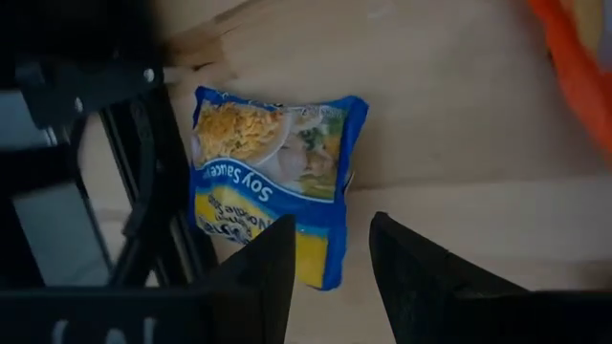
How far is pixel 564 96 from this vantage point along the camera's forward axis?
0.149 metres

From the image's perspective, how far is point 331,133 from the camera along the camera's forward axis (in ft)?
0.555

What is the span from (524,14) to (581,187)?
0.092 metres

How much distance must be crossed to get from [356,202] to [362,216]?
0.038 ft

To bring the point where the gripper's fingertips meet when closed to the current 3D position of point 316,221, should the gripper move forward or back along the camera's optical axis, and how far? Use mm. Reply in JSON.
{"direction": "forward", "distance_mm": 71}

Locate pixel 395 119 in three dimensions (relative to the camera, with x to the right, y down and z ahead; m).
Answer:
(0.053, -0.034, 0.190)

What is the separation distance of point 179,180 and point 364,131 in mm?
168

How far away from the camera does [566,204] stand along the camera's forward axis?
0.537ft

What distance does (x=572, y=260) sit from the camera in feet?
0.560

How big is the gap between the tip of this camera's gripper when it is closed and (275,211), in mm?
87

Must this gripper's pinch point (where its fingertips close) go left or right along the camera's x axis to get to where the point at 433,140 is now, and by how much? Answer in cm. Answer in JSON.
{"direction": "right", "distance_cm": 6.5}

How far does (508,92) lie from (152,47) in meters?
0.248

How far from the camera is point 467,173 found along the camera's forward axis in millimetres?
181

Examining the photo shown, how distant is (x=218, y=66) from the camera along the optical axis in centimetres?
23.3

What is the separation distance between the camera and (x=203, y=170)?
221 mm

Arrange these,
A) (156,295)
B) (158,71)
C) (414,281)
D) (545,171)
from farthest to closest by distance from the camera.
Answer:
(158,71)
(545,171)
(414,281)
(156,295)

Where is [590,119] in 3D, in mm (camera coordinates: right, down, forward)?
(127, -25, 138)

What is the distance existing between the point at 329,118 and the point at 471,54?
0.081 metres

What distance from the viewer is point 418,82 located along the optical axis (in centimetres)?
17.7

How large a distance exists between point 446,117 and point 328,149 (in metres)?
0.071

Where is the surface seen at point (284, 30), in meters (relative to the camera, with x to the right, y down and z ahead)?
(-0.015, -0.095, 0.202)

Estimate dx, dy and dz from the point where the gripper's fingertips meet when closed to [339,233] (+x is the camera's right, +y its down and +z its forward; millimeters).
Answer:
(8, 15, 71)

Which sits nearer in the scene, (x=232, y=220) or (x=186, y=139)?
(x=232, y=220)

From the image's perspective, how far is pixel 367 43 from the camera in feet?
0.597

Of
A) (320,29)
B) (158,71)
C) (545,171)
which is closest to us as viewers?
(545,171)

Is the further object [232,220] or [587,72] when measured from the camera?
[232,220]
